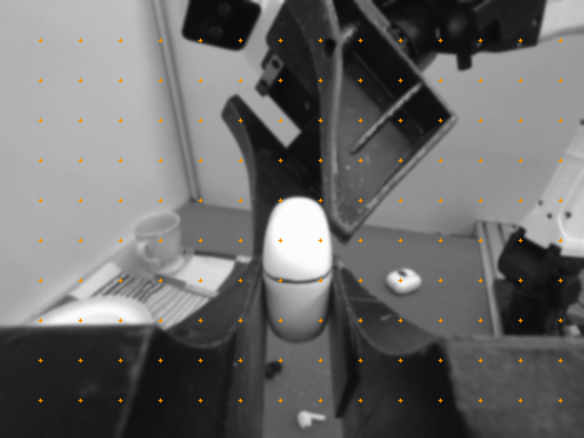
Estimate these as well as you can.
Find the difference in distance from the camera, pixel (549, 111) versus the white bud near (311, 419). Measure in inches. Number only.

9.4

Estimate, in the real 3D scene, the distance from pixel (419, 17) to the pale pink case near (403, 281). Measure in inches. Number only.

17.1

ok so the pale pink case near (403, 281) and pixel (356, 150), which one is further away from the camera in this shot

pale pink case near (403, 281)

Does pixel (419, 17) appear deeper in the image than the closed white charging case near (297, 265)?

Yes

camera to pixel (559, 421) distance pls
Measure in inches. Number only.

1.1

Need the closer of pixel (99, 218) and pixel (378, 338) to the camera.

pixel (378, 338)

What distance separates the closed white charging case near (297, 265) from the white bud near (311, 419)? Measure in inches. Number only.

14.4

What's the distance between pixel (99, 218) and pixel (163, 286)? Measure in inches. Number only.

9.0

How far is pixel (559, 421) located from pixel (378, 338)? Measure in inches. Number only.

1.6

